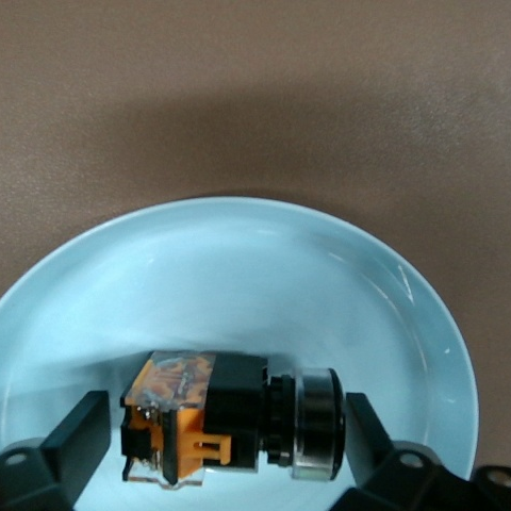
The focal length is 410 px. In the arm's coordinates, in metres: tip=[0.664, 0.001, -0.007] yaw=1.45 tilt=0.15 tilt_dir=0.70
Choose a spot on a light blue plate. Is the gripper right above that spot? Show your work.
Light blue plate: pixel (281, 281)
Spot straight below the gripper: (226, 416)
Gap right in the picture: about 0.020 m
Gap up in the picture: about 0.057 m
Picture right, in the arm's axes = (cos(yaw), sin(yaw)) = (cos(1.45), sin(1.45)) = (0.121, 0.993)
Picture up, in the arm's axes = (-sin(yaw), cos(yaw)) = (-0.993, 0.121)
Move = gap right * picture right + gap up * picture up = 0.020 * (0.121, 0.993) + 0.057 * (-0.993, 0.121) = (-0.054, 0.027) m
Target = tip + move = (0.664, 0.001) + (-0.054, 0.027) = (0.610, 0.028) m
Distance to move = sqrt((-0.054)^2 + 0.027^2) = 0.060 m
Lined up (within 0.02 m)? 0.060 >= 0.02, so no
